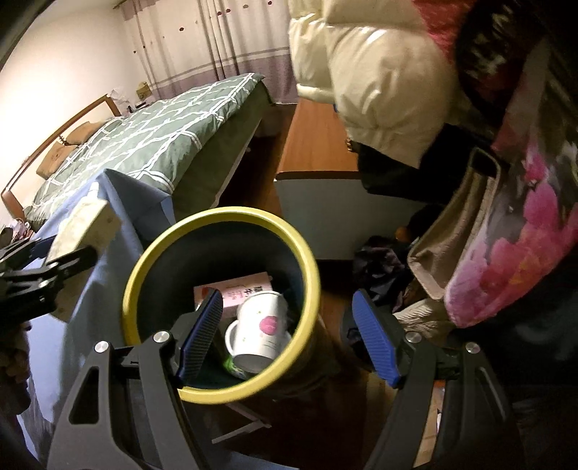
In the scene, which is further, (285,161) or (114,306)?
(285,161)

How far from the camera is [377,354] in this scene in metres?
0.08

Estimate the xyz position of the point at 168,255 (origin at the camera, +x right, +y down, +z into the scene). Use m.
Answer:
(-0.162, 0.026, 0.274)

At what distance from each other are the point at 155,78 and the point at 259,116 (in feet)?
7.03

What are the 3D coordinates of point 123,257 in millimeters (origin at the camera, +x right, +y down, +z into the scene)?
(-241, 31, 263)

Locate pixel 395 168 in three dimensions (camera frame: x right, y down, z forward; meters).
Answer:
(0.157, -0.098, 0.281)

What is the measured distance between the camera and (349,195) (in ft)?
1.77

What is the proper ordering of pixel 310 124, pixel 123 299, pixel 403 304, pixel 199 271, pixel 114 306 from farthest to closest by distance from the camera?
pixel 310 124 → pixel 403 304 → pixel 199 271 → pixel 123 299 → pixel 114 306

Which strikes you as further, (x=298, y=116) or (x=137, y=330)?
(x=298, y=116)

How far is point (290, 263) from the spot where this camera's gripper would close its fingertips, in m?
0.14

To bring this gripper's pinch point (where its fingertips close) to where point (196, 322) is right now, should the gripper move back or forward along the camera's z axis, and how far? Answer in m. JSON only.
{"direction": "back", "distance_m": 0.047}

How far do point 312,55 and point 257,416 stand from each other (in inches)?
33.64

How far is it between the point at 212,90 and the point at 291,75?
3.985 ft

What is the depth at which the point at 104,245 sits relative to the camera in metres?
0.14

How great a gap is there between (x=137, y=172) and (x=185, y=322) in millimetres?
827

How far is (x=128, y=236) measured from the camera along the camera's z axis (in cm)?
31.4

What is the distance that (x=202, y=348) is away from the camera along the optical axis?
3.10 inches

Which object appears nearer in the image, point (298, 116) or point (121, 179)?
point (121, 179)

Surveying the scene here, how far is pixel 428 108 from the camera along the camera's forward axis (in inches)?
4.95

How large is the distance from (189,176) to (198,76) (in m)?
2.40

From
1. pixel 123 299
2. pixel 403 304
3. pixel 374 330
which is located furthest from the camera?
pixel 403 304

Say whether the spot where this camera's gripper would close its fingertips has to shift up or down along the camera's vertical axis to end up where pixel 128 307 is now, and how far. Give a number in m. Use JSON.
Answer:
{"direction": "down", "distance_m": 0.046}

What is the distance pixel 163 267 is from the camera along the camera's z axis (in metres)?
0.27

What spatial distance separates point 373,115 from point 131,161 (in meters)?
1.03

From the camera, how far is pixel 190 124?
2.898 ft

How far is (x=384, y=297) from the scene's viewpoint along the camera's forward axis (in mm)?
530

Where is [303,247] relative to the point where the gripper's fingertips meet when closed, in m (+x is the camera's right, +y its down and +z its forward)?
(0.016, -0.025, 0.097)
